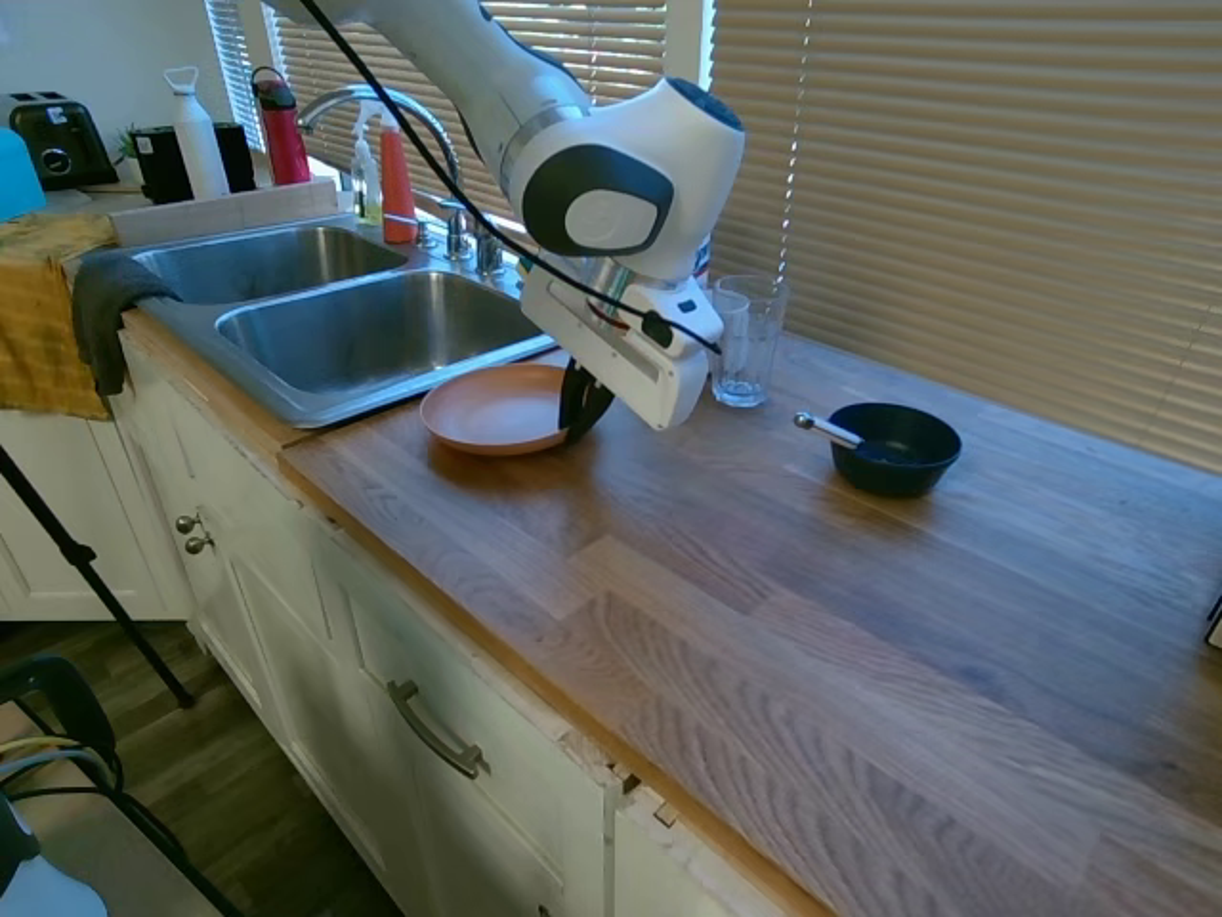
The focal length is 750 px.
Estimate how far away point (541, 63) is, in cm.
55.1
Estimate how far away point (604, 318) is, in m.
0.634
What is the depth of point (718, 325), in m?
0.623
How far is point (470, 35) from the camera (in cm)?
51.2
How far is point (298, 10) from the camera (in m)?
0.374
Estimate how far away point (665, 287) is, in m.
0.598
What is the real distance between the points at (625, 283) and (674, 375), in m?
0.083
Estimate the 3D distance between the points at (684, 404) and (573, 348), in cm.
12.4
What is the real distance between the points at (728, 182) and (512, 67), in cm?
17.7
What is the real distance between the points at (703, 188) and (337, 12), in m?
0.264
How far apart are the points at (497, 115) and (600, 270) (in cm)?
13.6
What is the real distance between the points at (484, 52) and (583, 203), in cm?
13.7
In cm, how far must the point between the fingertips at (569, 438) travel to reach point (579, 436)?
1.8
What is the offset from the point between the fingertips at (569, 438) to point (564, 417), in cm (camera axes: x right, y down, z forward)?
-0.5, -2.0, -2.0
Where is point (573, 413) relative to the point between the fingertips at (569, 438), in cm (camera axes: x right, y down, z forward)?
0.5, -2.3, -2.9
